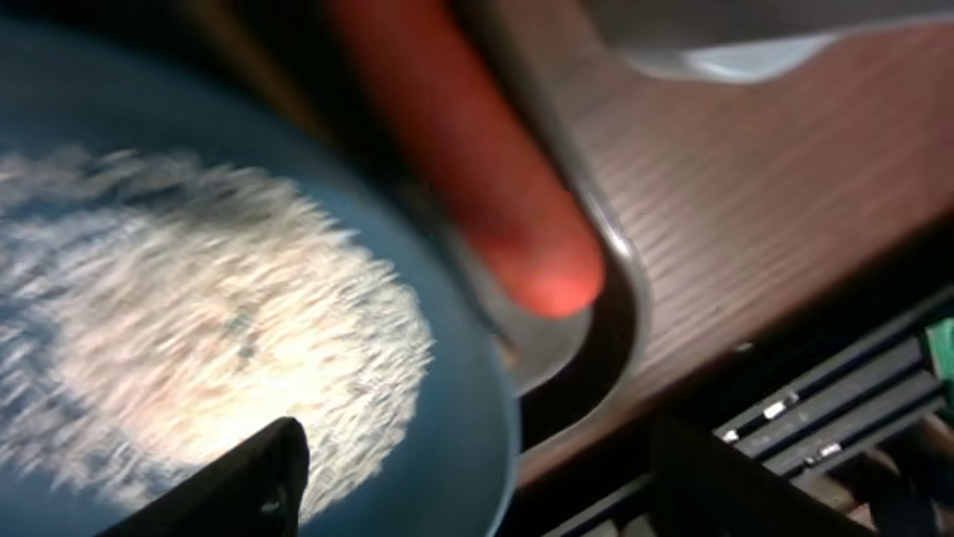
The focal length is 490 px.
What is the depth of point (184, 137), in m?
0.12
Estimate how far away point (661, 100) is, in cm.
13.7
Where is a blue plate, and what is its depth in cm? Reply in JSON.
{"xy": [446, 403], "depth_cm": 16.2}
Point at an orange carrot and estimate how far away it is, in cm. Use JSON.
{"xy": [477, 164], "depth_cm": 11.2}
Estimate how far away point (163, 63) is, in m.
0.12
